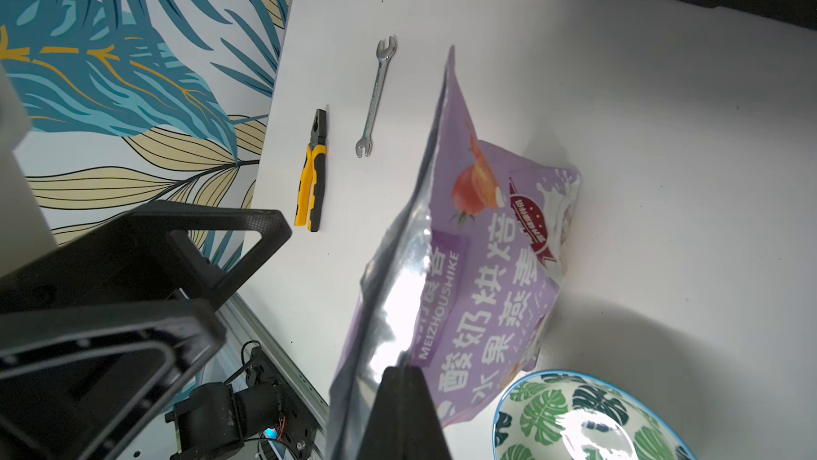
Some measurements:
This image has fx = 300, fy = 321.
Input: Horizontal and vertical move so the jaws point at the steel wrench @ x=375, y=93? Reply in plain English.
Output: Needs 3.7 centimetres left and 3.6 centimetres up to point at the steel wrench @ x=375, y=93.
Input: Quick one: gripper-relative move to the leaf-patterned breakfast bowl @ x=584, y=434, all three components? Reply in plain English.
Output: 14.5 centimetres right, 16.8 centimetres down and 7.9 centimetres forward in the hand's frame.
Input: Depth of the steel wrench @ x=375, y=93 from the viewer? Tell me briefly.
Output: Approximately 40.7 centimetres.
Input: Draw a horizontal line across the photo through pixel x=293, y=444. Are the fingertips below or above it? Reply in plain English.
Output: In the photo, the fingertips are above pixel x=293, y=444.
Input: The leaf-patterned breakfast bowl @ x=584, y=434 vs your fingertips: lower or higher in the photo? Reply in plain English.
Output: In the photo, the leaf-patterned breakfast bowl @ x=584, y=434 appears lower than the fingertips.
